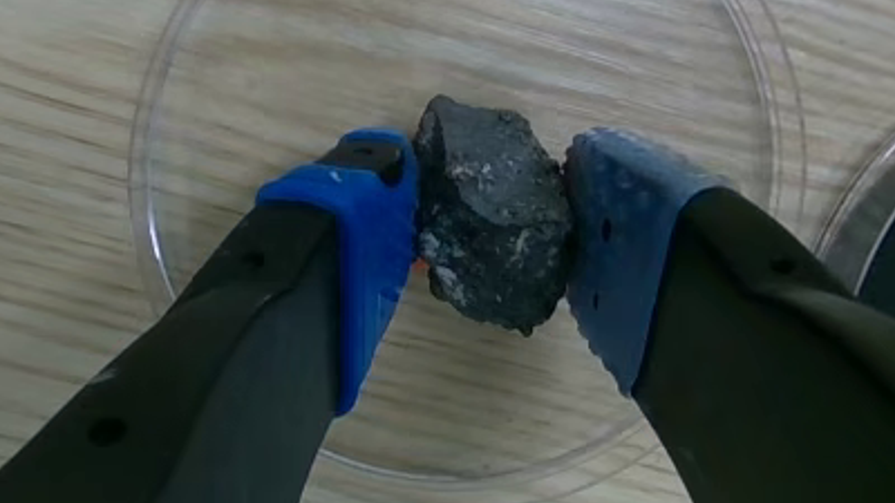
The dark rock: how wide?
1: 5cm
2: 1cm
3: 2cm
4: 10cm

3

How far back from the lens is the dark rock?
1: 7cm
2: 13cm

2

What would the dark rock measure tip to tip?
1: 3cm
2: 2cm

1

